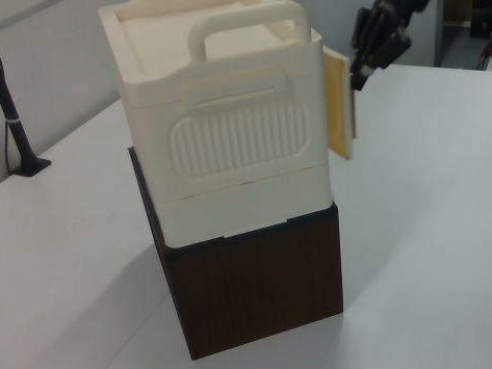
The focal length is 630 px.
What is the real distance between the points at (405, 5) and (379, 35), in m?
0.052
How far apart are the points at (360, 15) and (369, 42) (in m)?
0.074
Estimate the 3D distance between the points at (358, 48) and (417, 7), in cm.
10.1
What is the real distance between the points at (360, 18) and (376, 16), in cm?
4.6
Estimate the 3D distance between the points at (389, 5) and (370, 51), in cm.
6.3
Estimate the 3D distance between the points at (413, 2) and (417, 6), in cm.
1.0
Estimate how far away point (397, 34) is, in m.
0.804
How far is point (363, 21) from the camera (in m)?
0.893
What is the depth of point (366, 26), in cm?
86.6
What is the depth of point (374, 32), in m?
0.842
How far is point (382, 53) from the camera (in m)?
0.829
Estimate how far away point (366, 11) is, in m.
0.895
